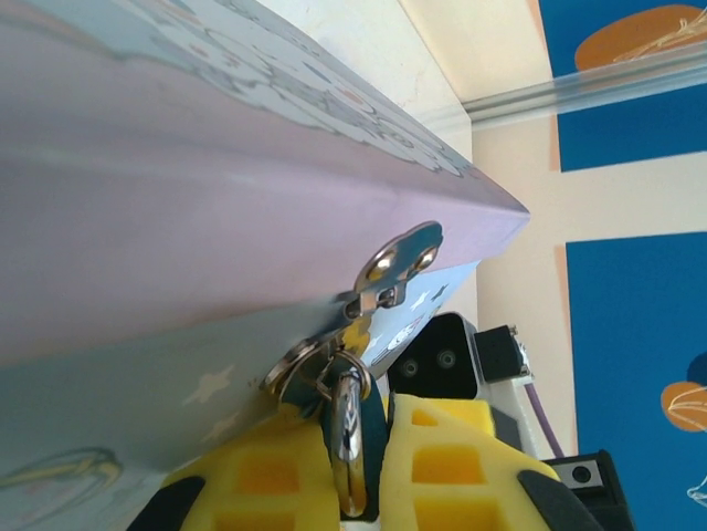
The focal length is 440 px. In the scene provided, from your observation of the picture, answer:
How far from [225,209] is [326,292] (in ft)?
0.09

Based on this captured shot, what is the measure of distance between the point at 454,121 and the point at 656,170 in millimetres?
297

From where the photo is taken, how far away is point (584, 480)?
0.15 meters

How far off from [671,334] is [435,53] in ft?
1.64

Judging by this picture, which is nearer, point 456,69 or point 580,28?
point 580,28

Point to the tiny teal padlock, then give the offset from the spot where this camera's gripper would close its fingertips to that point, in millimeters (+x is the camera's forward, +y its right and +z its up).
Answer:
(376, 426), offset (-18, 2, 7)

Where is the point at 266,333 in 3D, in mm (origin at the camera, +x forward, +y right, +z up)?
(65, -13, -10)

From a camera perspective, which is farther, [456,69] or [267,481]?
[456,69]

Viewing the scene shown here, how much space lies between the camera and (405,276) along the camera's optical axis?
0.284ft

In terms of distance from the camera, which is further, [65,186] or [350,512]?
[350,512]

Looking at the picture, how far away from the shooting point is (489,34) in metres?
0.57

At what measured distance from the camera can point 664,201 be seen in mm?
603

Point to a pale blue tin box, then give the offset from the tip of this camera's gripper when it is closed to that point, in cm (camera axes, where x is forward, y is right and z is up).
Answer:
(221, 199), offset (-4.9, -1.5, 4.1)

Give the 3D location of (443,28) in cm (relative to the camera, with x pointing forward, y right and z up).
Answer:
(55.6, 11.5, 30.5)

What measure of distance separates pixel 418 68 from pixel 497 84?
250mm

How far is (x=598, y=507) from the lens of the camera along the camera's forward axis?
0.469 ft

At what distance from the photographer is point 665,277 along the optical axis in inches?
23.20

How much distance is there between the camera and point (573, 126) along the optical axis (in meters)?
0.68

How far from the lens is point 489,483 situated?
0.06 m
